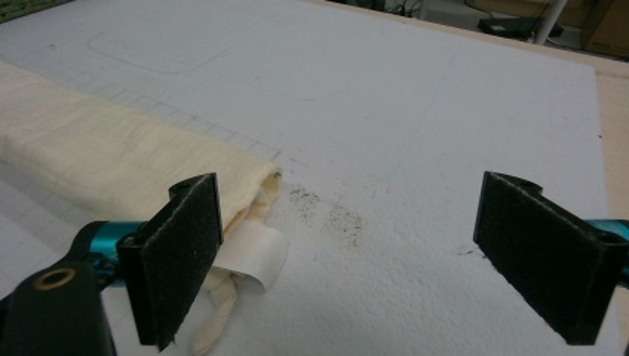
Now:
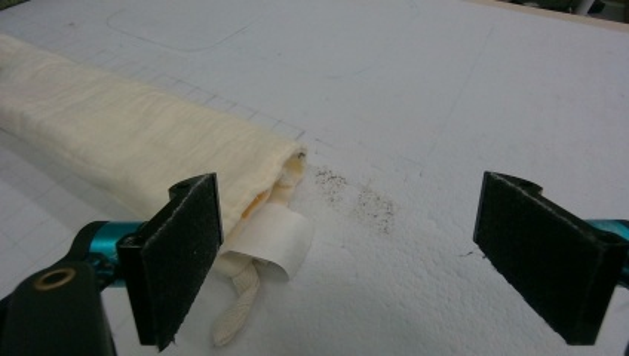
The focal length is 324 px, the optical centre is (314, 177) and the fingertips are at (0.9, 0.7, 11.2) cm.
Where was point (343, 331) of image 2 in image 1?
[314, 338]
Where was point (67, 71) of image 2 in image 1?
[49, 93]
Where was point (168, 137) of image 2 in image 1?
[152, 159]
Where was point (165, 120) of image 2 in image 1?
[146, 142]
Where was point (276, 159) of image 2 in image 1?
[255, 178]
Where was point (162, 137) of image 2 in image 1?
[146, 159]
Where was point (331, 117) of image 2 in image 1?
[305, 138]
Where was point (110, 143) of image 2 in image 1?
[93, 164]
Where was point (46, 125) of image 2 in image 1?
[31, 148]
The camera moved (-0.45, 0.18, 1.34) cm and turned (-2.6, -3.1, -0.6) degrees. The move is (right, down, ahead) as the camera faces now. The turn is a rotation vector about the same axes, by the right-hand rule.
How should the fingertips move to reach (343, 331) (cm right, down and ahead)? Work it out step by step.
Match in image 1: (314, 338)
Lens distortion: small
With the camera's turn undone = (314, 338) rotated by (2.6, 3.1, 0.6) degrees = (330, 320)
Shift in x = 330 - 343 = -13 px
Pixels from centre = 330 - 314 = 16 px
Depth = (focal length * move right - pixels from centre * move ahead) / shift = (324 * (-0.45) - 16 * 1.34) / (-13) = (-145.8 - 21.44) / (-13) = -167.24 / (-13) = 12.9 cm
Right of the camera = (x - centre x) * depth / focal length = (343 - 314) * 12.9 / 324 = 1.2 cm
Down from the camera = (y - centre y) * depth / focal length = (331 - 177) * 12.9 / 324 = 6.1 cm
Offset = (right, down, depth) - fingertips = (1.2, 6.1, 12.9) - (0.9, 0.7, 11.2) = (0.3, 5.4, 1.7) cm
Between the fingers? no
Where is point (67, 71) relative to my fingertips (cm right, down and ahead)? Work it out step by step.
Match in image 1: (49, 93)
Lens distortion: small
With the camera's turn undone = (49, 93) rotated by (2.6, 3.1, 0.6) degrees = (75, 78)
Shift in x = 75 - 67 = 8 px, too small to triangulate
Estimated depth: about 21.9 cm
Right of the camera: about -16.9 cm
Down from the camera: about -7.2 cm
Offset = (right, down, depth) - fingertips = (-16.9, -7.2, 21.9) - (0.9, 0.7, 11.2) = (-17.8, -7.9, 10.7) cm
Between the fingers? no
